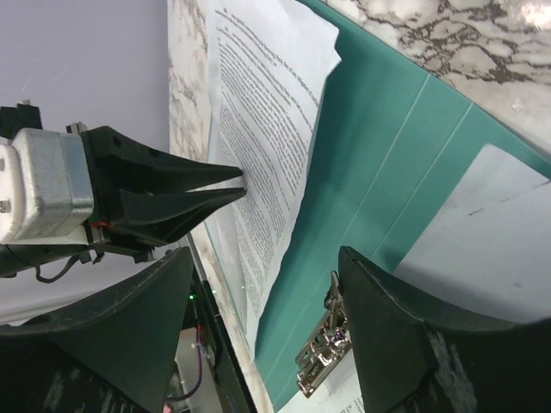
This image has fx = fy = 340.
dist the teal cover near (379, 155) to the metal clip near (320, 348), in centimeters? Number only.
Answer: 10.5
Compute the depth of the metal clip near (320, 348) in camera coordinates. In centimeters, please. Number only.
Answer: 17.9
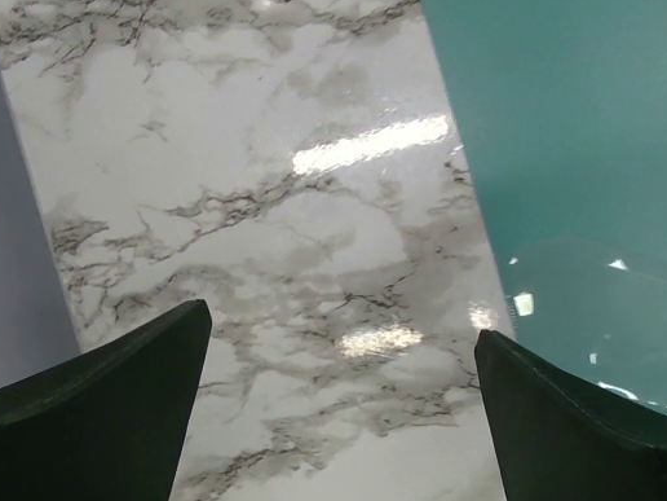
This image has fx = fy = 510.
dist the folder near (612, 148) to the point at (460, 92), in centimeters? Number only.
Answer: 8.4
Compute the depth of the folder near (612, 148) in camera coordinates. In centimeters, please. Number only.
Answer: 25.7
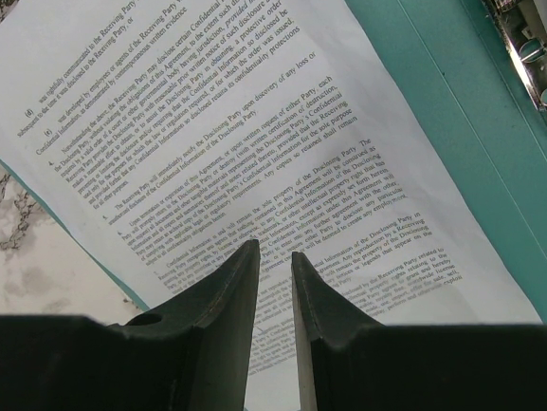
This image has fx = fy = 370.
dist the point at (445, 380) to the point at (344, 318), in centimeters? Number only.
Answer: 5.2
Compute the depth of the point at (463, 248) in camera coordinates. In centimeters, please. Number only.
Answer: 19.5
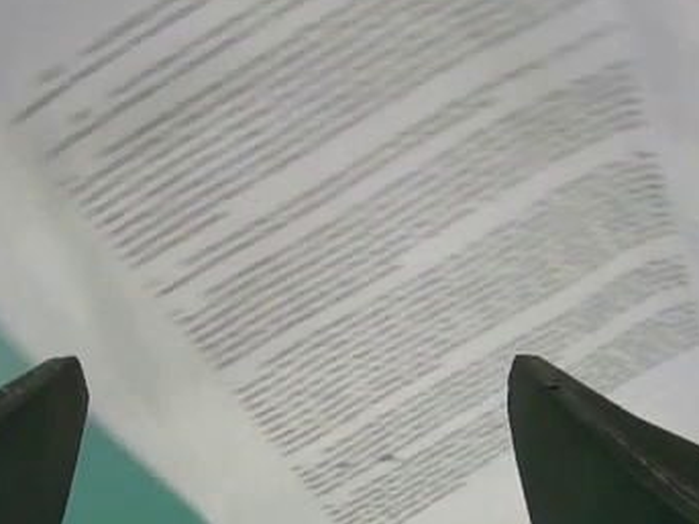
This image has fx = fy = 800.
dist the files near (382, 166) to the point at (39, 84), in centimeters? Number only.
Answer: 10.1
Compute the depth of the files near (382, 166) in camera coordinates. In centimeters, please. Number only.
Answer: 24.8
